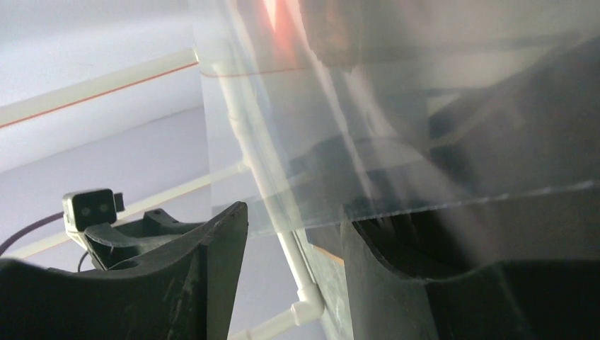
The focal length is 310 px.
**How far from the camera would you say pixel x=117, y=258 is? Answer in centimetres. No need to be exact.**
29 cm or so.

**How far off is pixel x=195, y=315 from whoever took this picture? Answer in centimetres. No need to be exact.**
Around 8 cm.

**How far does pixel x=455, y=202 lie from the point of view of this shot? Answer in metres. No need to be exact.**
I'd estimate 0.07 m.

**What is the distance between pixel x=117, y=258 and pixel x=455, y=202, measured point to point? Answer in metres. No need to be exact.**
I get 0.31 m.

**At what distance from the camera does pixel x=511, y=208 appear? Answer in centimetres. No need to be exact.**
6 cm.

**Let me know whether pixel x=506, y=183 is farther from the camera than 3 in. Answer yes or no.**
no

